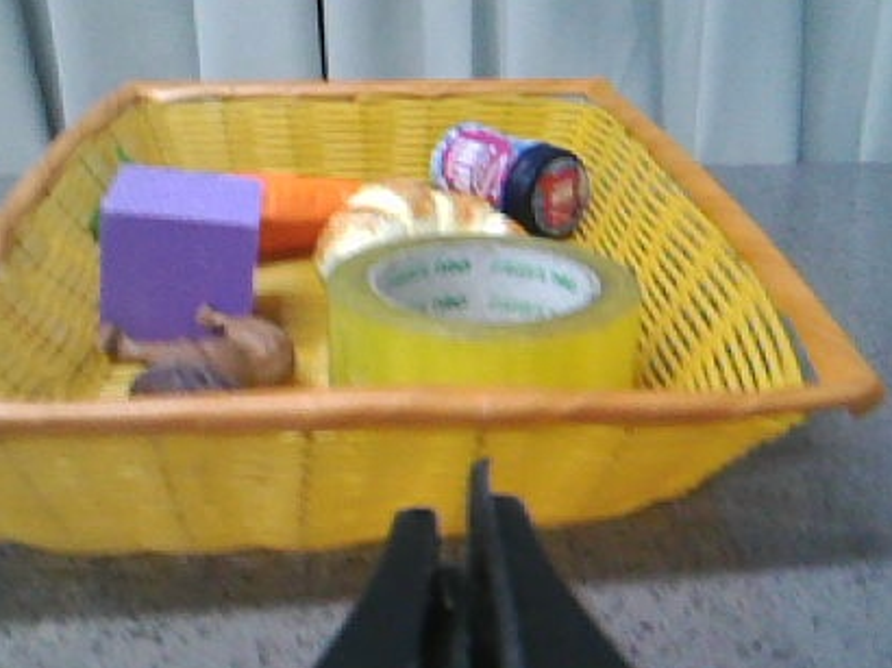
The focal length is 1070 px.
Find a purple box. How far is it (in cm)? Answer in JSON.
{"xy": [179, 231], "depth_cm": 42.1}
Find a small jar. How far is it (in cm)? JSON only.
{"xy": [531, 181], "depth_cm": 53.6}
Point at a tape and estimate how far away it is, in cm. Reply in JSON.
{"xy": [397, 340], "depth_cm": 33.5}
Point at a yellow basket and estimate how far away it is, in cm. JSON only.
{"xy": [1, 468], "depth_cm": 28.7}
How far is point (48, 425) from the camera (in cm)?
27.2
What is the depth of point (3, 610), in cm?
30.0
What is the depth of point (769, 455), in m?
0.37
